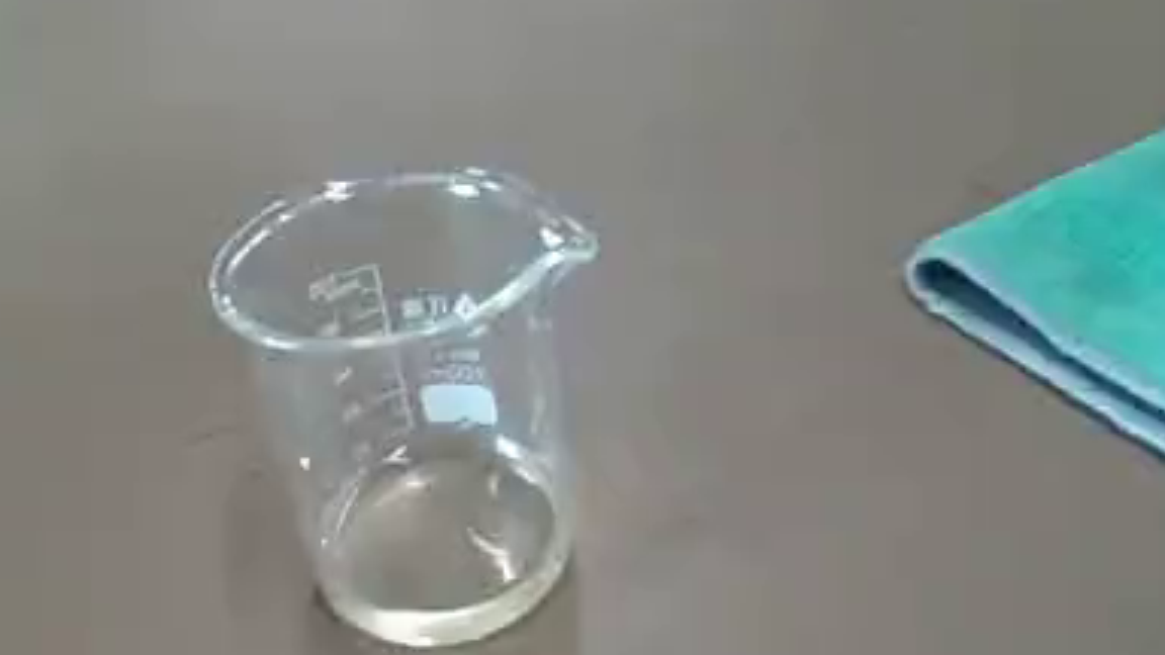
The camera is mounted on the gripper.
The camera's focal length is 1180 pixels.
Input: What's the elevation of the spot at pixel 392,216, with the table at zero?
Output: 63 mm.
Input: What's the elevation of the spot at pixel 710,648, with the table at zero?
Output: 0 mm.
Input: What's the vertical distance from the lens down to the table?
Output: 174 mm.
